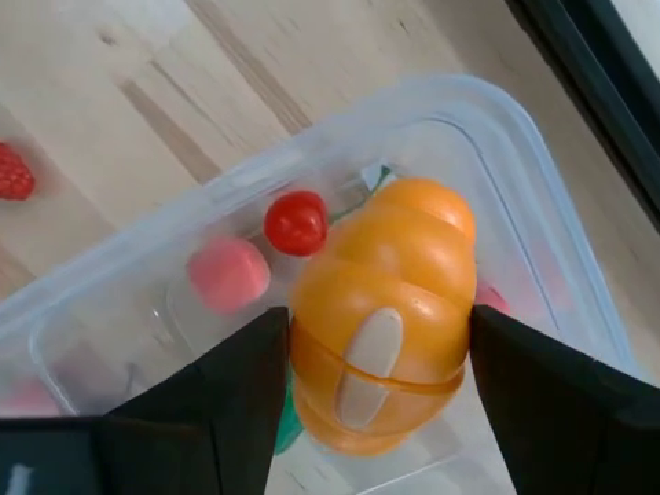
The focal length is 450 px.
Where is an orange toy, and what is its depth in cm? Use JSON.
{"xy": [384, 288], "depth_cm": 9.0}
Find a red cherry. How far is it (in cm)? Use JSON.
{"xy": [296, 220], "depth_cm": 17.1}
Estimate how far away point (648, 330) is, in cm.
19.8
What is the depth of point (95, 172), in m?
0.192
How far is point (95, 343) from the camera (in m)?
0.213
